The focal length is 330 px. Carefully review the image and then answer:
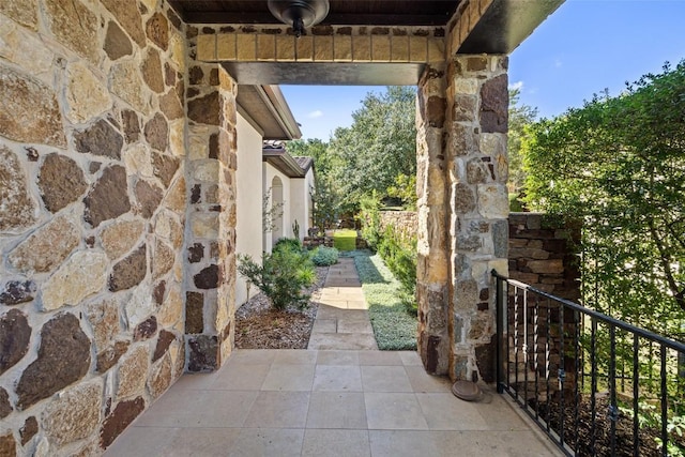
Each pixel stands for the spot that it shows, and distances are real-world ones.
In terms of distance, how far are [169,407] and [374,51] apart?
2.97 m

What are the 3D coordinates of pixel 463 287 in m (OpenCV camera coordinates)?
(0.93, 0.45, 2.49)

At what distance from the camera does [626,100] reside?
113 inches

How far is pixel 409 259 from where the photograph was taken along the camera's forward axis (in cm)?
510

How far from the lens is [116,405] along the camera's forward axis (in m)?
1.85

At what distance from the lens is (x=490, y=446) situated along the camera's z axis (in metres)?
1.84

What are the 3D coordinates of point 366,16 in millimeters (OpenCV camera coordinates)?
(188, -1657, 2541)

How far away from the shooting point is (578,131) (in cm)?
323

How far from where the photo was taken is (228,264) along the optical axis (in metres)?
2.88

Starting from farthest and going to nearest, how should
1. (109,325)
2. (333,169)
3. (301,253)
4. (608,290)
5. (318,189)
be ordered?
(333,169)
(318,189)
(301,253)
(608,290)
(109,325)

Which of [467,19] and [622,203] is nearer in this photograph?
[467,19]

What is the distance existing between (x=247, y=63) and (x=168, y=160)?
0.99m

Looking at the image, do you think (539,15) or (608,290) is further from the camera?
(608,290)

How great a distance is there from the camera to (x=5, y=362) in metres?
1.21

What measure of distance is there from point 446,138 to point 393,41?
876 millimetres

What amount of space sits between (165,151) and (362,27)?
179 cm

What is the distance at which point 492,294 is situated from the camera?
2500mm

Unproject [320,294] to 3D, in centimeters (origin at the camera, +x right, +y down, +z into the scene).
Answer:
(-38, 115, 566)

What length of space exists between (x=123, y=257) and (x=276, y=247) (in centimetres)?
599

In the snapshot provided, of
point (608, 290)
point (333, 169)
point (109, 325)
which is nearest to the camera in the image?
point (109, 325)

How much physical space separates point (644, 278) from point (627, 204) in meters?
0.71

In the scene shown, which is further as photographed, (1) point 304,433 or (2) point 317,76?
(2) point 317,76

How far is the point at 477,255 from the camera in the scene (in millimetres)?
2484
